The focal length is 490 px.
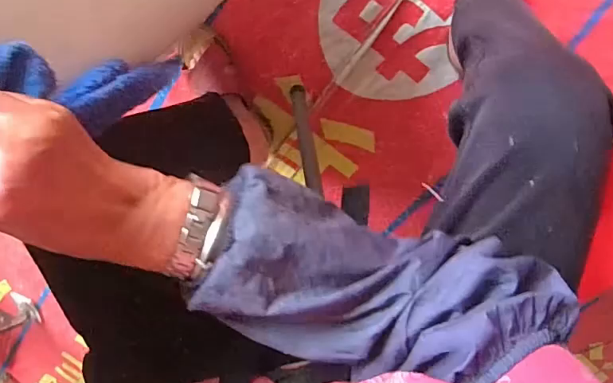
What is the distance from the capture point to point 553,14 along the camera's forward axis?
2.323ft

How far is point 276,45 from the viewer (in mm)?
782

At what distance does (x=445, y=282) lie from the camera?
0.254m

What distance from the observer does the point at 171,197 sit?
0.252 m

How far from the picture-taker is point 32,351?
1.496m

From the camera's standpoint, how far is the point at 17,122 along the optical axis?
0.197 m

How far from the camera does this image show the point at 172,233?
0.815ft

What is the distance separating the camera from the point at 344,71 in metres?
0.789

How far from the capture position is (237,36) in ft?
2.544
